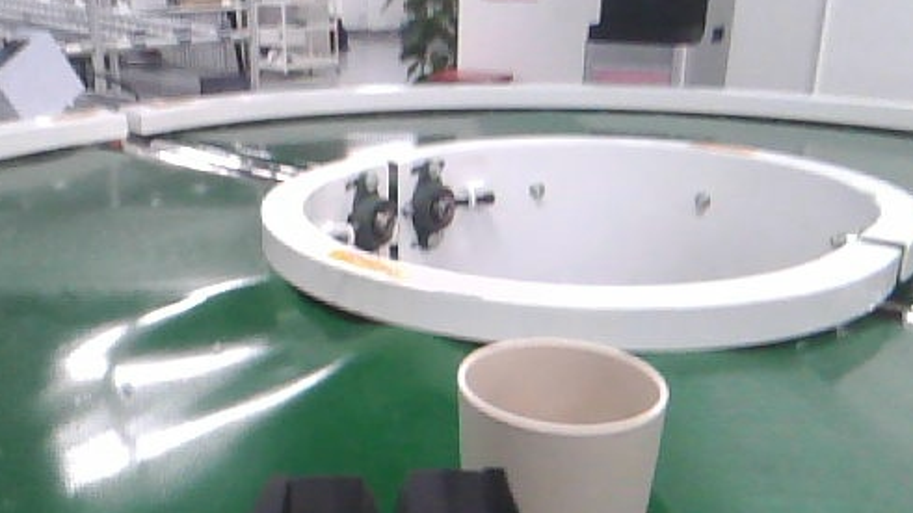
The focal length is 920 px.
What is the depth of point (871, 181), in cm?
90.3
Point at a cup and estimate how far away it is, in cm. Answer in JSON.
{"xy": [521, 422], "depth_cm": 31.2}
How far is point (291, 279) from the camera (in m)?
0.722
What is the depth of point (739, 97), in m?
1.529
